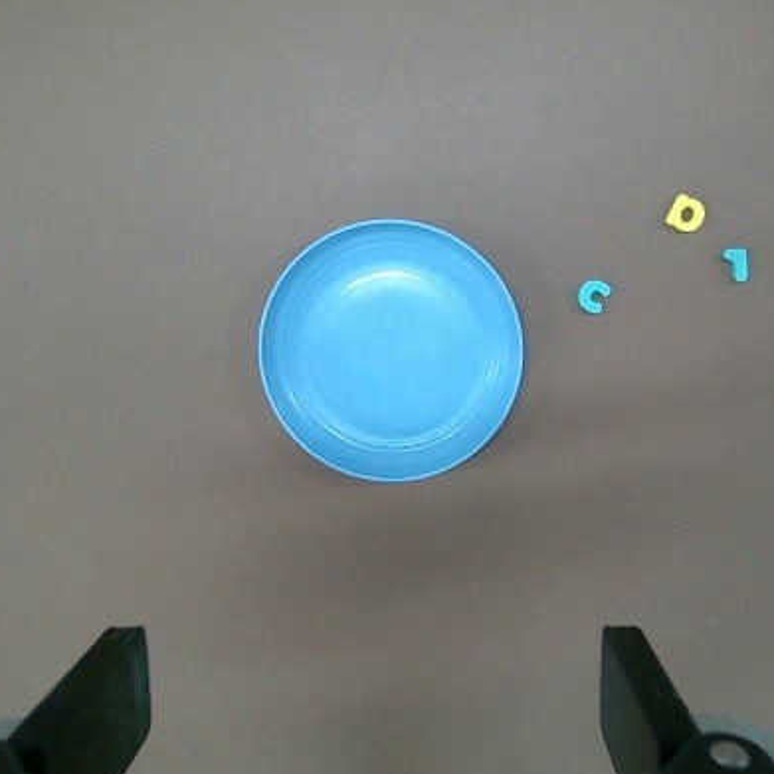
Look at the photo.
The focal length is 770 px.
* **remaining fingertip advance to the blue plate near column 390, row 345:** 43.1cm.
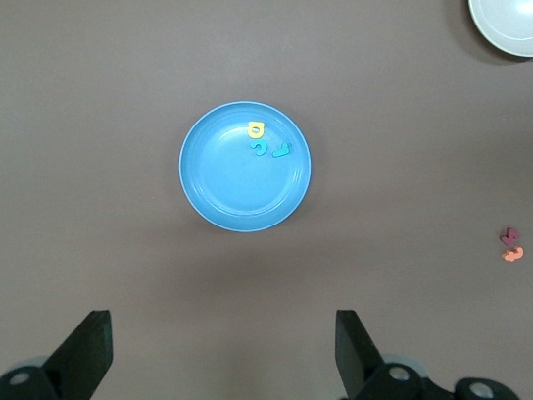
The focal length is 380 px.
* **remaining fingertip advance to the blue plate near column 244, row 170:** 43.0cm.
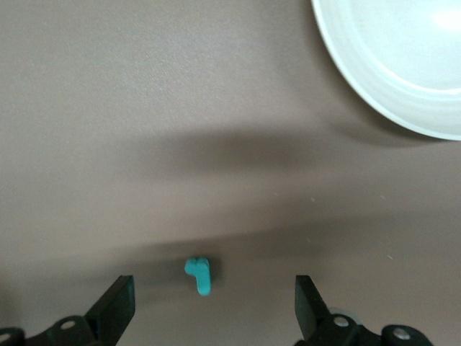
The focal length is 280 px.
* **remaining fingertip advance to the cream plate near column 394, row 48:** 1.7cm.
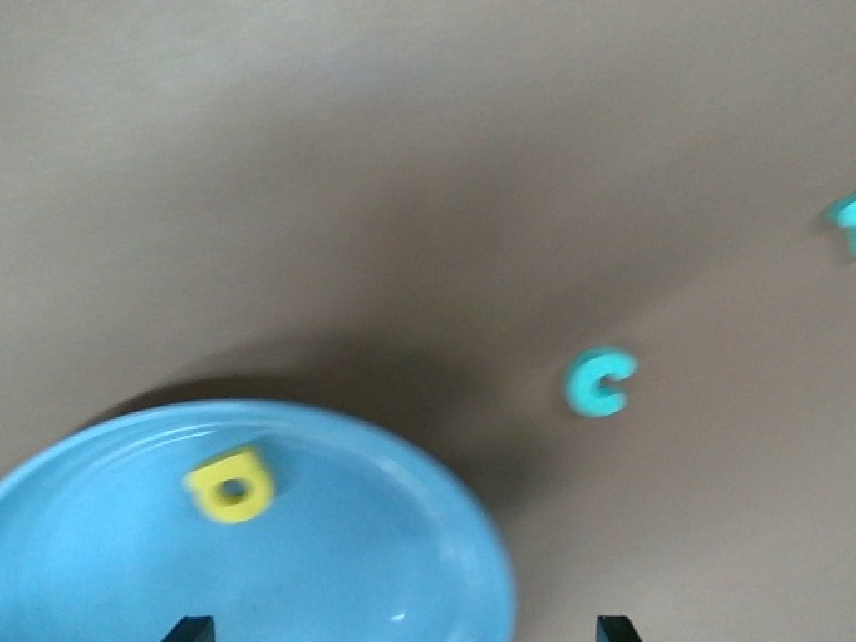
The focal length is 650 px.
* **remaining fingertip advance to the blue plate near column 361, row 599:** 9.1cm.
